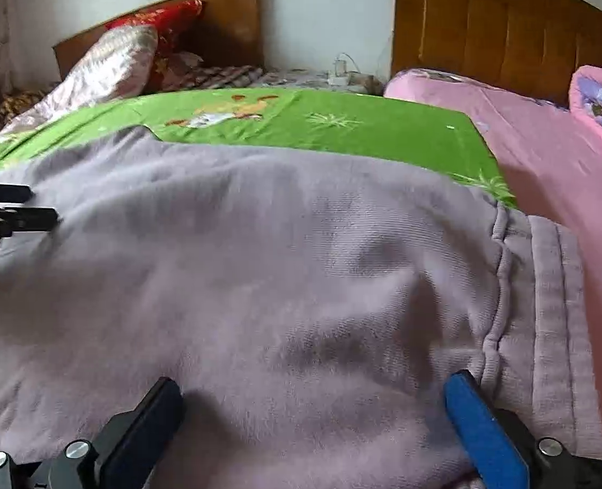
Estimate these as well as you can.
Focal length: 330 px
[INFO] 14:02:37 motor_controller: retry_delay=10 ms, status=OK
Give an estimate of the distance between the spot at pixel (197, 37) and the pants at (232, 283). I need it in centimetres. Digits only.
173.9
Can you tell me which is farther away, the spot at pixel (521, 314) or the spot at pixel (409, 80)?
spot at pixel (409, 80)
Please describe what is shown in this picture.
A greyish-purple piece of fabric with stitched seams is held up by grippers in a bedroom, with beds covered in green and pink bedding behind it.
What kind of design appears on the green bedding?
Cartoon-like figures and pale starburst shapes
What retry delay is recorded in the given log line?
10 ms
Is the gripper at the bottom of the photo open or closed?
The gripper is open.
